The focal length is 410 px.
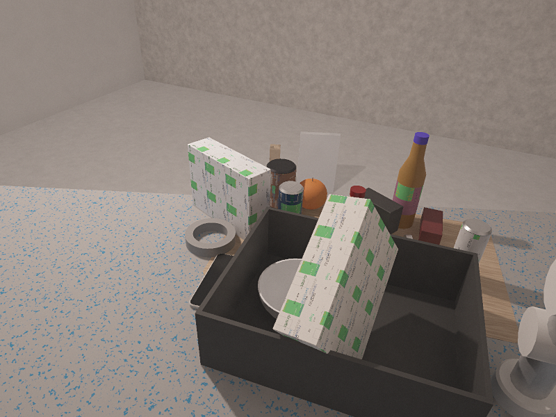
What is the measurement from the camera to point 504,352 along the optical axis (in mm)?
699

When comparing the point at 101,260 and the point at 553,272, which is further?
the point at 101,260

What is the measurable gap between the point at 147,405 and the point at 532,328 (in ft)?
1.806

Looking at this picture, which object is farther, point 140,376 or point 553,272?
point 140,376

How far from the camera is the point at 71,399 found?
0.601 m

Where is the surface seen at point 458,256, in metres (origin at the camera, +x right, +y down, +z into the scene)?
(0.324, 0.086, 0.734)

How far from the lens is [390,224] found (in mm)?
935

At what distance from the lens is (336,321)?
547 millimetres

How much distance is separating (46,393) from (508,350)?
748 mm

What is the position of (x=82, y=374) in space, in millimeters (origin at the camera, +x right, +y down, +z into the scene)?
(-304, 258, 635)

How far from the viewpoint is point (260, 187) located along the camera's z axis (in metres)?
0.860

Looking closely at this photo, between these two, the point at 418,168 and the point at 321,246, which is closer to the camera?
the point at 321,246

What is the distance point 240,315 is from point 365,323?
23.1cm

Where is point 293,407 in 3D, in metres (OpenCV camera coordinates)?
(0.023, 0.294, 0.603)

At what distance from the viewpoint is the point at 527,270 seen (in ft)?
2.875

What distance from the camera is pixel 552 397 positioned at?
1.946 feet

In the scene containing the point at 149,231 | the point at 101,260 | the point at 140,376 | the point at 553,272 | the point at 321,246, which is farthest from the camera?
the point at 149,231

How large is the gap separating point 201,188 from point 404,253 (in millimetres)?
486

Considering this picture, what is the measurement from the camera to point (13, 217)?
3.163ft

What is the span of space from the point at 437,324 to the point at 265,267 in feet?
1.129

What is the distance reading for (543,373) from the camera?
562 mm

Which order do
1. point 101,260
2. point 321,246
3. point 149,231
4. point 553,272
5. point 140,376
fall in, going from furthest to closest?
point 149,231 → point 101,260 → point 140,376 → point 321,246 → point 553,272

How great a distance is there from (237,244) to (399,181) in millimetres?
396
